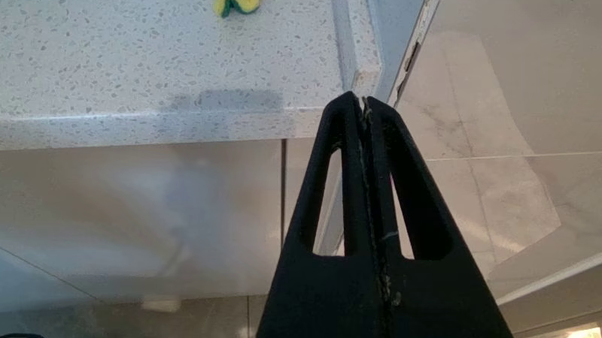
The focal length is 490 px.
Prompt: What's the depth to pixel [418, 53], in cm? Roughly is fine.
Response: About 23 cm.

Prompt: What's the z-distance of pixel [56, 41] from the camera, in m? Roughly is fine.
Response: I'd say 0.32 m.

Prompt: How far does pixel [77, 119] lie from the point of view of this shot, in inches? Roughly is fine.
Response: It's roughly 12 in from the lens.

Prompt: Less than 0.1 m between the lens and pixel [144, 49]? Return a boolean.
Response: false

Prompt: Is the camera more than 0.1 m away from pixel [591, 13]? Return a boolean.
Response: true

